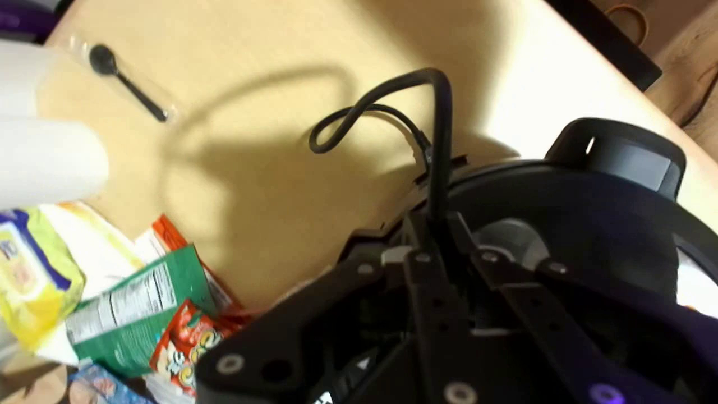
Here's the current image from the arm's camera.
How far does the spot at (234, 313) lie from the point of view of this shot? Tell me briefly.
54.8 cm or so.
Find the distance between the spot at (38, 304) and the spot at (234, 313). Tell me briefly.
Somewhere around 26.3 cm.
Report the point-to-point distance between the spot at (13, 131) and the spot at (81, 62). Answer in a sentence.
It comes to 14.2 cm.
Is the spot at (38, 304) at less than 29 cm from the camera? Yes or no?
No.
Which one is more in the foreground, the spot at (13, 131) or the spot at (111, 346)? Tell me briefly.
Closer: the spot at (13, 131)
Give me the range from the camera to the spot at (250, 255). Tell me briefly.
Somewhere near 55.2 cm.
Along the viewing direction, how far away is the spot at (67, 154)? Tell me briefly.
Around 51.5 cm.
